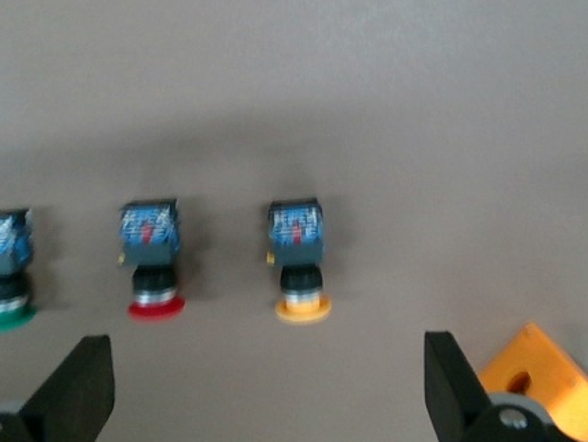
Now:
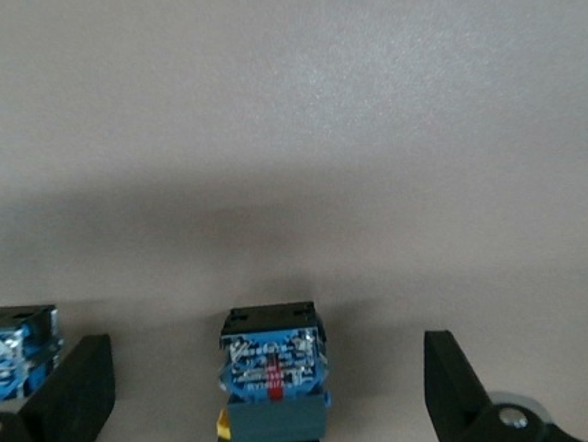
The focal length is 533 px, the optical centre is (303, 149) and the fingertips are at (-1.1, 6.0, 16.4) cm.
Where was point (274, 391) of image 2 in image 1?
[296, 239]
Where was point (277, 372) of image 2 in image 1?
[298, 229]
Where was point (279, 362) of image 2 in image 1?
[299, 224]
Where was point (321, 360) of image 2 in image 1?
[320, 224]
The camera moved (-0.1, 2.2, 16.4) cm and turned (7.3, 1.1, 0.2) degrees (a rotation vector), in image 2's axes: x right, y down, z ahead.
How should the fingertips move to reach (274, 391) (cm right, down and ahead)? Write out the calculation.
Same point in image 1: (296, 239)
Lens distortion: small
With the camera's turn undone = (296, 239) rotated by (-7.3, -1.1, -0.2) degrees = (286, 311)
Parallax in y = 311 − 391 = -80 px
Pixels from centre = 311 − 149 = 162 px
Depth = (focal length × move down − pixels from centre × move ahead) / parallax = (533 × 2.2 − 162 × 16.4) / (-80) = (1172.6 − 2656.8) / (-80) = -1484.2 / (-80) = 18.6 cm
Right of the camera = (x − centre x) × depth / focal length = (274 − 303) × 18.6 / 533 = -1.0 cm
Down from the camera = (y − centre y) × depth / focal length = (391 − 149) × 18.6 / 533 = 8.4 cm
From the fingertips = (right, down, depth) − fingertips = (-1.0, 8.4, 18.6) − (-1.1, 6.0, 16.4) = (0.1, 2.4, 2.2) cm
Between the fingers? no
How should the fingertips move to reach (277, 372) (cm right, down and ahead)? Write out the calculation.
Same point in image 1: (298, 229)
Lens distortion: small
With the camera's turn undone = (298, 229) rotated by (-7.3, -1.1, -0.2) degrees = (288, 300)
Parallax in y = 300 − 372 = -72 px
Pixels from centre = 300 − 149 = 151 px
Depth = (focal length × move down − pixels from centre × move ahead) / parallax = (533 × 2.2 − 151 × 16.4) / (-72) = (1172.6 − 2476.4) / (-72) = -1303.8 / (-72) = 18.1 cm
Right of the camera = (x − centre x) × depth / focal length = (277 − 303) × 18.1 / 533 = -0.9 cm
Down from the camera = (y − centre y) × depth / focal length = (372 − 149) × 18.1 / 533 = 7.6 cm
From the fingertips = (right, down, depth) − fingertips = (-0.9, 7.6, 18.1) − (-1.1, 6.0, 16.4) = (0.2, 1.6, 1.7) cm
Between the fingers? no
